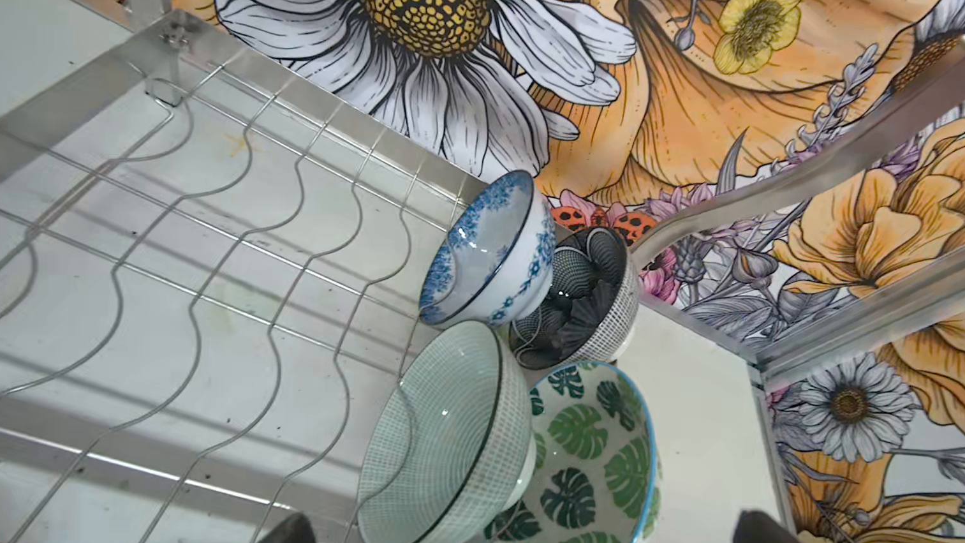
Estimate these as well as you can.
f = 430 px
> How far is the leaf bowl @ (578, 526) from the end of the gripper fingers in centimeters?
18.8 centimetres
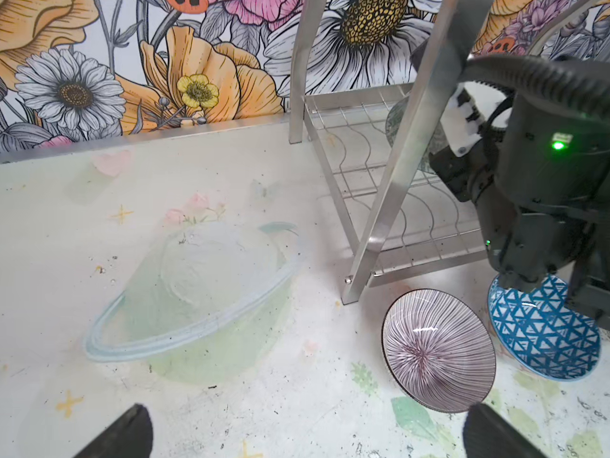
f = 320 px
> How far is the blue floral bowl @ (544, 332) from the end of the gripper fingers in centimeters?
40.2 centimetres
